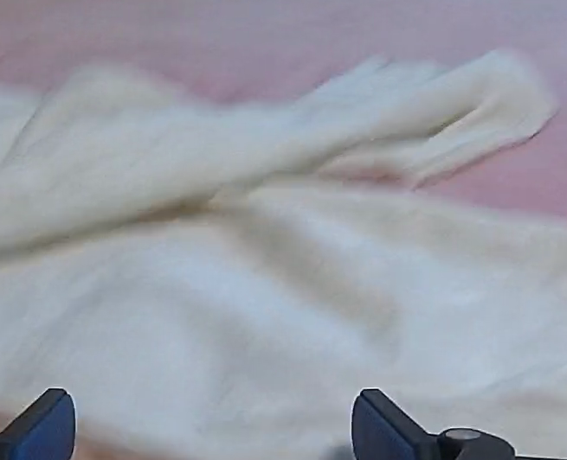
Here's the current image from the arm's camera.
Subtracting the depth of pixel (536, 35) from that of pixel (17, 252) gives -35 cm.
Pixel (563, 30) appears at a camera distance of 62 cm.
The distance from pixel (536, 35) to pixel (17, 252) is 54 cm.
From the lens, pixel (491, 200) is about 31 cm away.
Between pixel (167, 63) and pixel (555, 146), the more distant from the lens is pixel (167, 63).
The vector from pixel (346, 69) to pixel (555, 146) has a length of 16 cm.
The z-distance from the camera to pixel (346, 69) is 46 cm.
